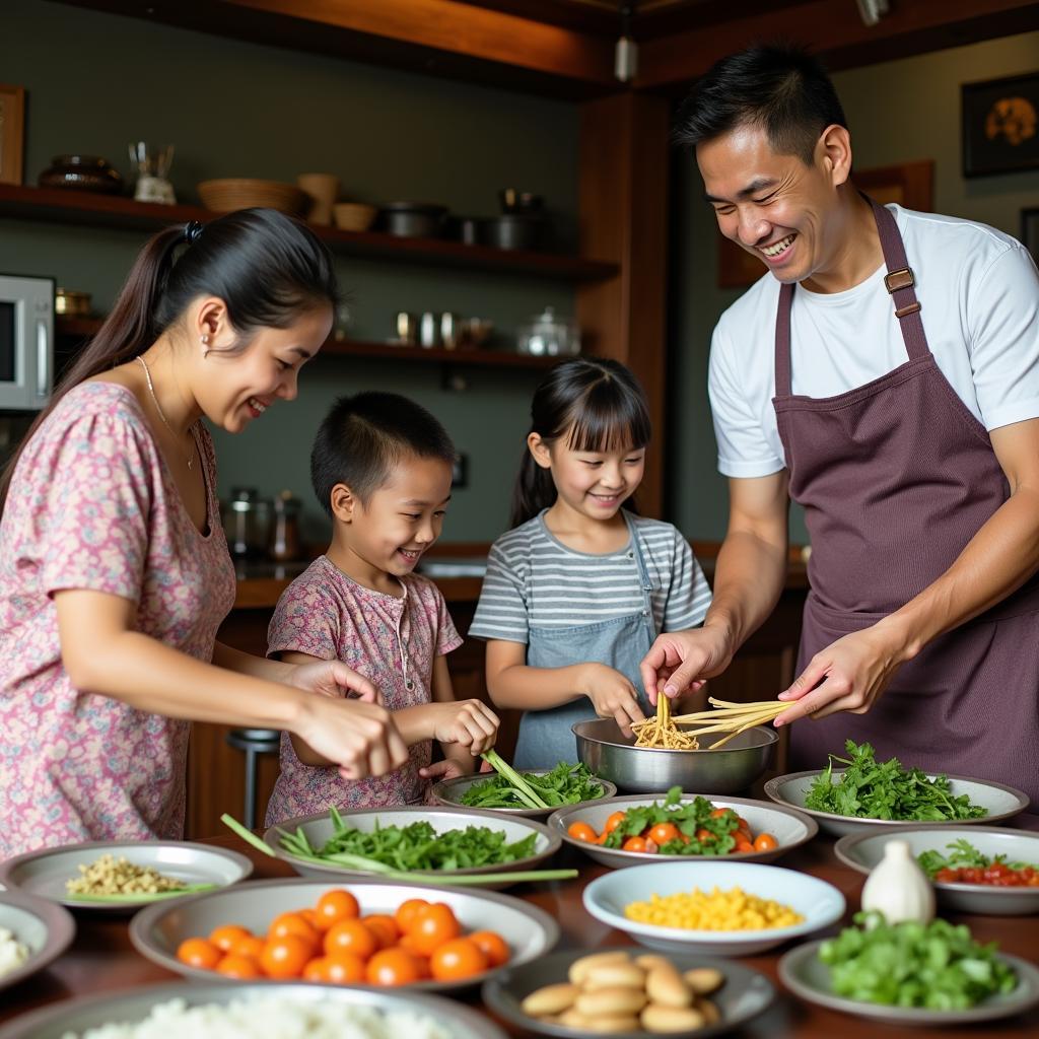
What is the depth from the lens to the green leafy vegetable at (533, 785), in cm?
188.3
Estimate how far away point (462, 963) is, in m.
1.17
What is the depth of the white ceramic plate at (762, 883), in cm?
139.0
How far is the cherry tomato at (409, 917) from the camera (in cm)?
128.6
